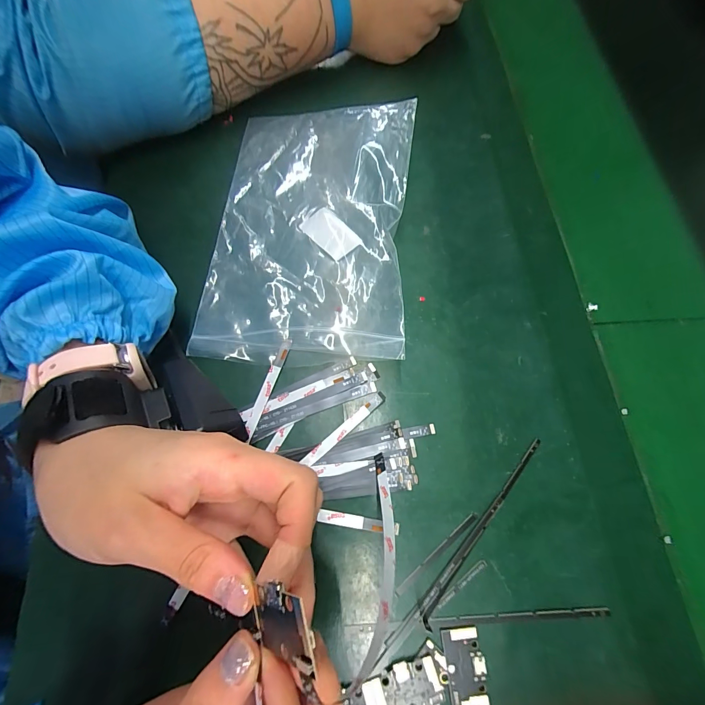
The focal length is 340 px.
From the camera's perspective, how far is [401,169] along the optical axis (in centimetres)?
27.7

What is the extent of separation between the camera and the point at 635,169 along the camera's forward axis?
36.6cm

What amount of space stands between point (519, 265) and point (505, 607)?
0.776ft

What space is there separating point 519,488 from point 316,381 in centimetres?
15.3

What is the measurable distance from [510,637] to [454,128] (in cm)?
40.5

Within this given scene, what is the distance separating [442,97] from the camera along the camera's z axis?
34.7 centimetres

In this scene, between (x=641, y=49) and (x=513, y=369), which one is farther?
(x=641, y=49)

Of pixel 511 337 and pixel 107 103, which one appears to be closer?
pixel 511 337

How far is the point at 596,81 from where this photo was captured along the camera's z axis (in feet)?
1.329

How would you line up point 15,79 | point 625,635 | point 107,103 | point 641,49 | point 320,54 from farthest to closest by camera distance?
point 641,49 > point 320,54 > point 107,103 > point 15,79 > point 625,635

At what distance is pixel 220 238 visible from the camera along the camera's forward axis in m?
0.288

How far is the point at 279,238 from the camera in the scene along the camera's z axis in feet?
0.943

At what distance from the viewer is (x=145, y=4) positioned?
0.271 metres

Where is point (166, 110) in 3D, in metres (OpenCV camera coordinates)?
(-0.164, -0.214, 0.302)

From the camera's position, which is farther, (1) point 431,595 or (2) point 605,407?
(2) point 605,407

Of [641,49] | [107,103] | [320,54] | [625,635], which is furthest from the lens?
[641,49]

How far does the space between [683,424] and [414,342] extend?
209 millimetres

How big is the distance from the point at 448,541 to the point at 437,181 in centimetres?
28.6

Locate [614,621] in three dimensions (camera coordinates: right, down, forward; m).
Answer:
(0.155, 0.159, 0.201)

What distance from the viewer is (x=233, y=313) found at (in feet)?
0.857

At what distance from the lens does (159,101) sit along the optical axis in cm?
29.5

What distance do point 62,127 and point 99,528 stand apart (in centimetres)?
32.2

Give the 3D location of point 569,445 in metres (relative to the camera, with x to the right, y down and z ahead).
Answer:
(0.146, 0.063, 0.230)
